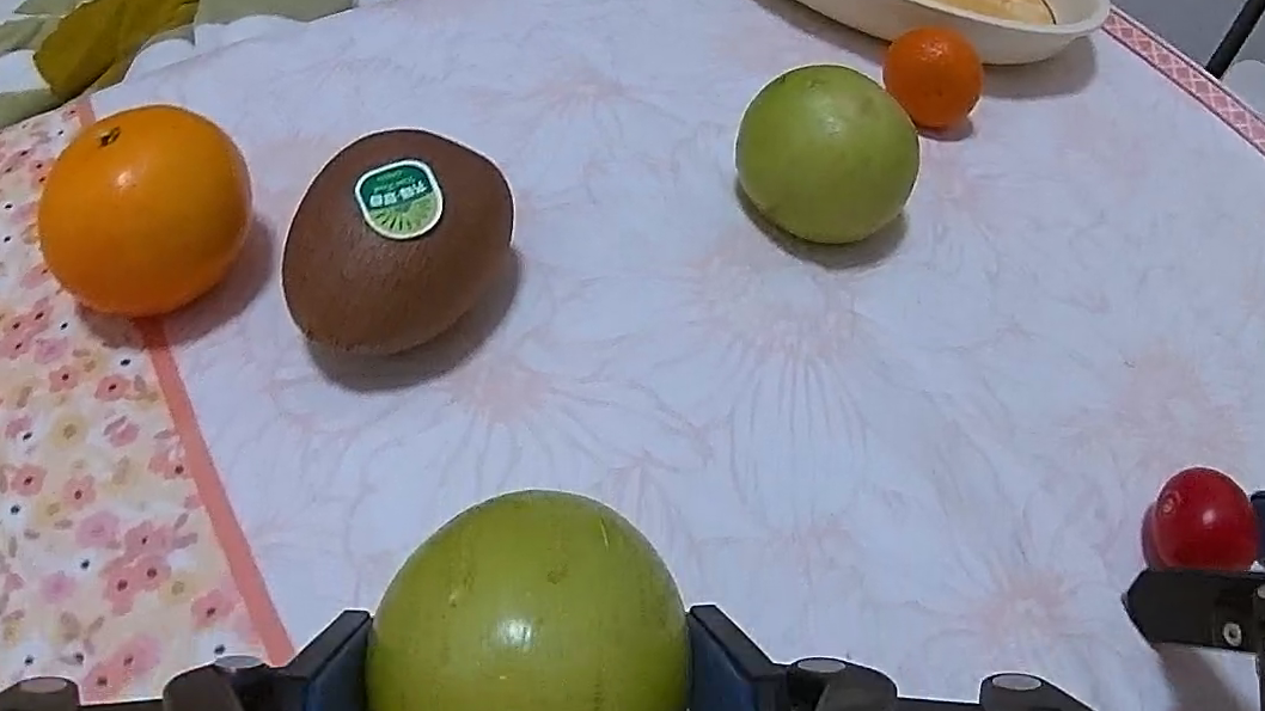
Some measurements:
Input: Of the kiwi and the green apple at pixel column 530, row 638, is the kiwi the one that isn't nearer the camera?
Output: yes
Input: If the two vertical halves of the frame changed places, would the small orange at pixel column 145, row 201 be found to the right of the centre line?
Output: yes
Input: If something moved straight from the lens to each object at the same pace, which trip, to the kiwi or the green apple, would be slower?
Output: the kiwi
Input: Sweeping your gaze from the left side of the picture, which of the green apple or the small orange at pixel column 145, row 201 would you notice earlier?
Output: the small orange
